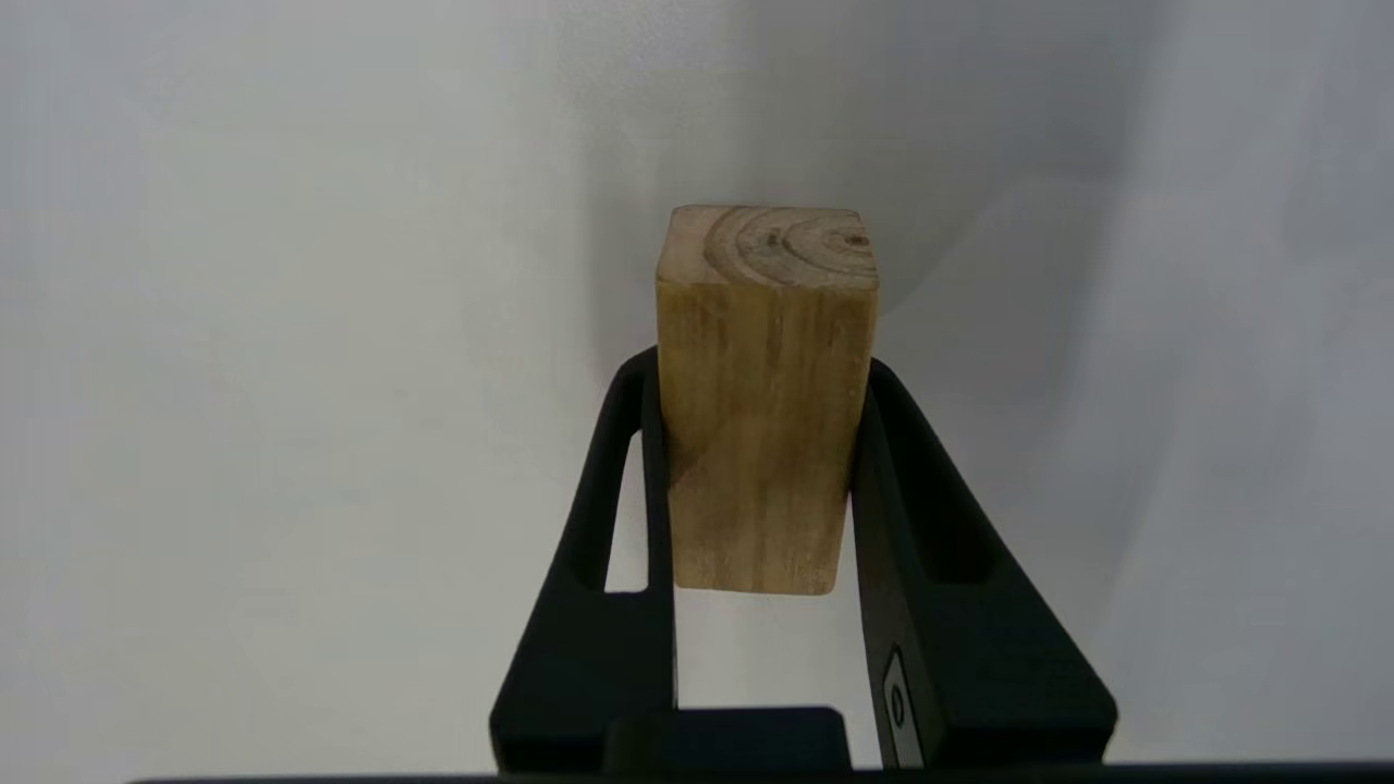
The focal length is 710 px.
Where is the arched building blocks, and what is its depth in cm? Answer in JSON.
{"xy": [767, 426], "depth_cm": 10.3}
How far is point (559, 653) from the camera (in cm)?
7.1
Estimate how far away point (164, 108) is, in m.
0.122
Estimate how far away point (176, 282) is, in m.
0.140
